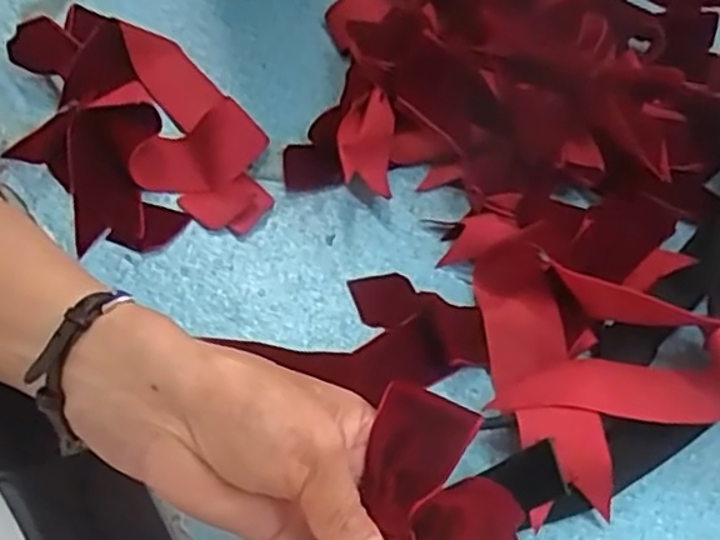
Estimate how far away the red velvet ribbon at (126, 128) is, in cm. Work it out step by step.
Endpoints: (6, 151), (264, 151)
Real span ≈ 15.4 cm
Apparent span = 264 - 6 = 258 px
Focal length ≈ 780 px
Distance = focal length × real span / apparent span = 780 × 15.4 / 258 = 46.6 cm
